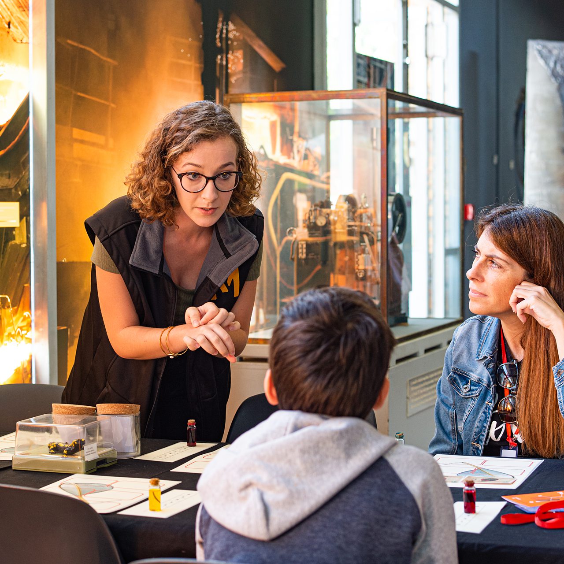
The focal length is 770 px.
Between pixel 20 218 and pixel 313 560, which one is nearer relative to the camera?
pixel 313 560

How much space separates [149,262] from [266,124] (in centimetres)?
207

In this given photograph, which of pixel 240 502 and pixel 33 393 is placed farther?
pixel 33 393

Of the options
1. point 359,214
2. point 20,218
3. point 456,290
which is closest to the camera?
point 20,218

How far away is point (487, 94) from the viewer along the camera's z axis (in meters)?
7.30

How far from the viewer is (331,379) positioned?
3.76 ft

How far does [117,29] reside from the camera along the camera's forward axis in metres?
3.58

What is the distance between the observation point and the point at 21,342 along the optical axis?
10.5ft

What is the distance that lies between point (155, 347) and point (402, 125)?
261 centimetres

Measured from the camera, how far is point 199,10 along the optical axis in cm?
423

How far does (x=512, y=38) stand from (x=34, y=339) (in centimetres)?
584

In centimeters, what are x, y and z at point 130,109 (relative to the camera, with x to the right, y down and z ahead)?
(-73, -83, 371)

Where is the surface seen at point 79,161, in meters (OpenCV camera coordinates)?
(-0.89, -0.53, 3.40)

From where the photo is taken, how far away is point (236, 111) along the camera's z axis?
407 cm

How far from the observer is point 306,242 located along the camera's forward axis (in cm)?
409

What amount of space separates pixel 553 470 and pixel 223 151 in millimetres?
1212

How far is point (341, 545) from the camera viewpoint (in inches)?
41.4

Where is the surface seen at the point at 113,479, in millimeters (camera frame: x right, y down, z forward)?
(-383, 449, 1756)

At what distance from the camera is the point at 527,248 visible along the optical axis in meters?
2.22

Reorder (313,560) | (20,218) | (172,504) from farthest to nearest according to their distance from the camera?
(20,218) > (172,504) > (313,560)

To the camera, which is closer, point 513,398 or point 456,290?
point 513,398

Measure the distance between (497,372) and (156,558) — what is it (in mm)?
1174

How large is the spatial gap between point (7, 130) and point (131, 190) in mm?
1112
